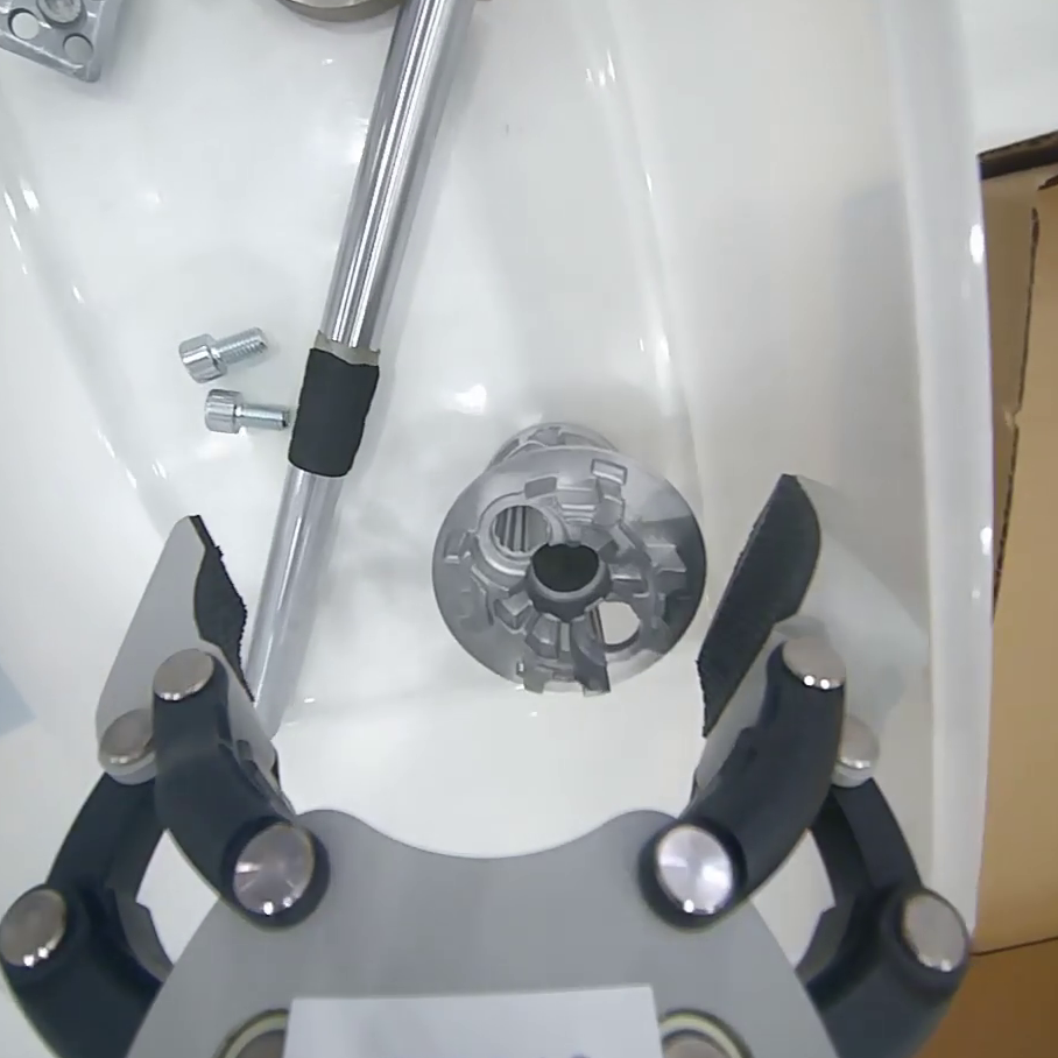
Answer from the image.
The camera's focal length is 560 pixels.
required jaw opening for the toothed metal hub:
0.055 m
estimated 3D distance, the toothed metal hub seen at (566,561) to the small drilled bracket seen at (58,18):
0.180 m
